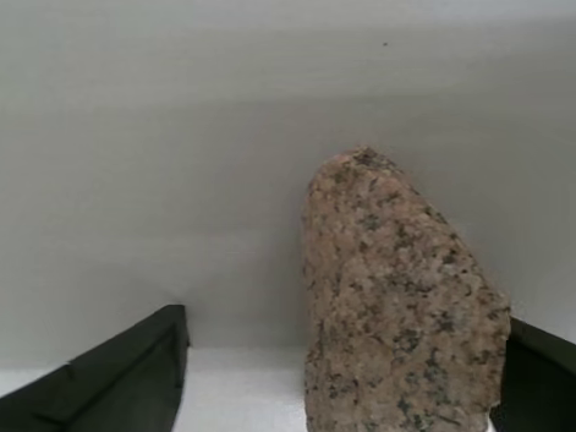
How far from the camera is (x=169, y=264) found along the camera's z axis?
0.359 feet

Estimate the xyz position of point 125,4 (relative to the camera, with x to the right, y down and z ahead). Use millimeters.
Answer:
(-35, -45, 105)

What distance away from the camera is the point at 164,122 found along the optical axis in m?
0.107

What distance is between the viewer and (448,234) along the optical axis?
0.252ft

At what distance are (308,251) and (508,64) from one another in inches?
2.38

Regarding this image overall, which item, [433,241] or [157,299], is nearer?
[433,241]

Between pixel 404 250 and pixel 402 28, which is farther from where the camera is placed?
pixel 402 28

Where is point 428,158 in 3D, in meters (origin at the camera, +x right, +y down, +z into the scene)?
(0.031, -0.013, 0.109)

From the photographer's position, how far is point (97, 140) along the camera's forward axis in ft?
0.352

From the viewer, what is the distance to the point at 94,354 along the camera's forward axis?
0.077 metres

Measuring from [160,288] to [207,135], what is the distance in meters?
0.036

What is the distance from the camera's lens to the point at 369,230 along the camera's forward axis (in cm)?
8.3

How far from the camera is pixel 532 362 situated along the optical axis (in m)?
0.079

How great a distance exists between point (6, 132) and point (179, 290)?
52 mm

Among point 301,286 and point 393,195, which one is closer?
point 393,195

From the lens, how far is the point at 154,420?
0.081 m

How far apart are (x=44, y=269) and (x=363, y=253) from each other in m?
0.074

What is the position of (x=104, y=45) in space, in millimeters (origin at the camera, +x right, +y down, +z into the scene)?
(-40, -37, 106)

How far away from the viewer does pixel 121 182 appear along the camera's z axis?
0.108 meters

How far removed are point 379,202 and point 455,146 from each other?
3.7cm

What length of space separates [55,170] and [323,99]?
0.062 m
